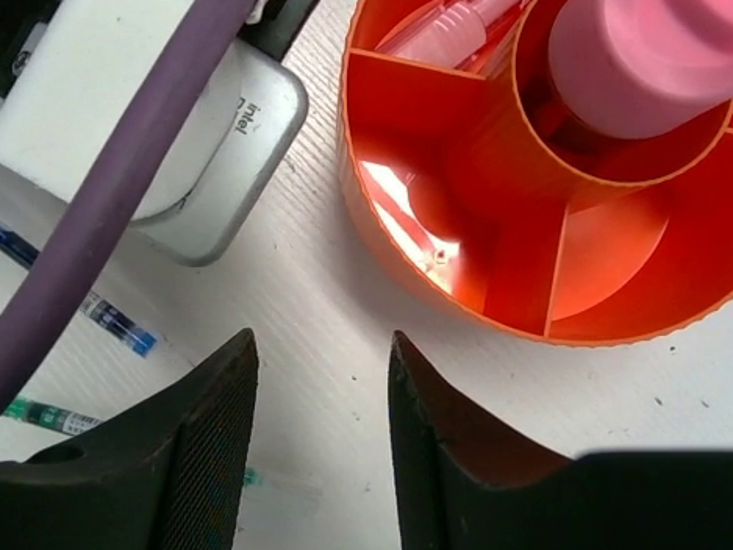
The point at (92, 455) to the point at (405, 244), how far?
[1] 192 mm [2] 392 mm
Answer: [1] 192 mm
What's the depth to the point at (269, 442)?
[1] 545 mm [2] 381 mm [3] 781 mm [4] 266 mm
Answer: [4] 266 mm
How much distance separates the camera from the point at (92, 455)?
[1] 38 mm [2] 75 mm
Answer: [2] 75 mm
